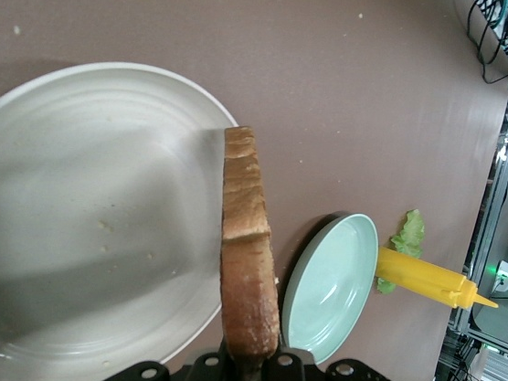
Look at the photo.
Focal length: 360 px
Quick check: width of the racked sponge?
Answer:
I can't see the racked sponge here.
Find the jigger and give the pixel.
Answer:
This photo doesn't show any jigger.
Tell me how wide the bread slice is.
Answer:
1.7 cm
